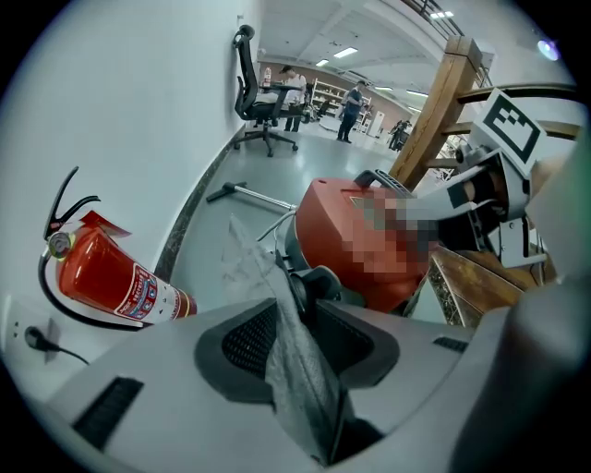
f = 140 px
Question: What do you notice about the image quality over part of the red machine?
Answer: It is pixelated

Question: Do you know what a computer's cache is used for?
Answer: A cache keeps frequently used data close at hand so it can be accessed faster.

Question: Say the depth of point (295, 113). Use cm. Digits only.
Answer: 102.3

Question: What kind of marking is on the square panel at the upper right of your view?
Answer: A black and white fiducial marker

Question: Depth-wise, point (298, 103) or point (355, 233): which comes first?
Answer: point (355, 233)

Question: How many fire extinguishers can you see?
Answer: There is one fire extinguisher.

Question: Quick one: depth of the spot @ (318, 281)? Use cm. Digits only.
Answer: 11.0

